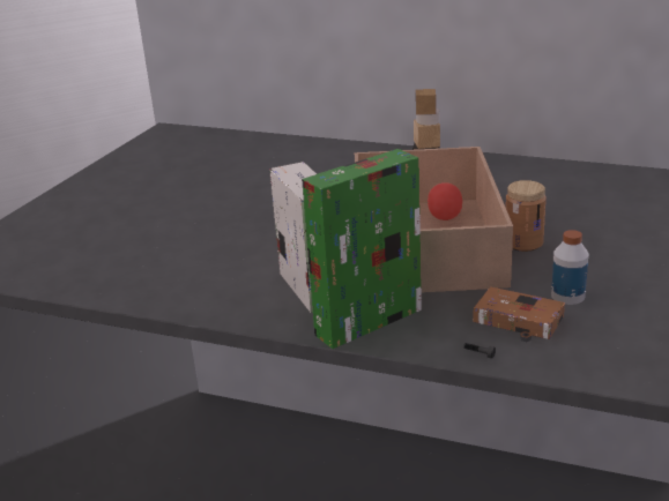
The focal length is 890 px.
### How far away does the block at pixel [426, 135] sit from the point where this was shot in feet?
6.6

### What is the depth value of the box at pixel [363, 245] in feet?
4.5

### The point at [589, 491]: how much farther than the point at [640, 291] in feet?
2.7

### Is the point at [343, 371] more than 4 feet from where the picture was taken? Answer yes or no.
yes

### What distance is the point at [337, 297] from the camera at in feet?
4.5

### Looking at this photo, what's the depth of the bottle at pixel [570, 269] in feet?
4.8

